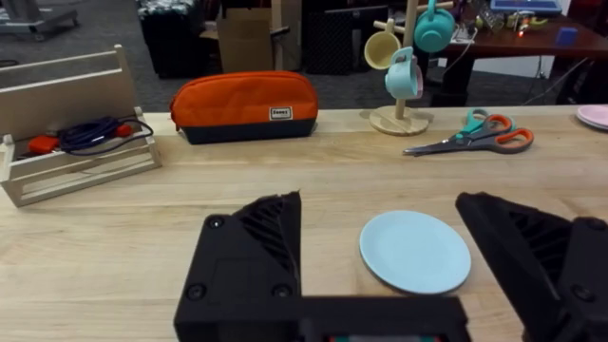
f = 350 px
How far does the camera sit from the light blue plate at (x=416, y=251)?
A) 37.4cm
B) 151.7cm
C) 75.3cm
A
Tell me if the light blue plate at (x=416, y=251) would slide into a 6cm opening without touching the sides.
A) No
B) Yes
A
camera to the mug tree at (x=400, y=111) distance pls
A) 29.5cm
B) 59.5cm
B
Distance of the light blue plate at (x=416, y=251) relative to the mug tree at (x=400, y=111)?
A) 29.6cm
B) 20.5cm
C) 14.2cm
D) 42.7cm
A
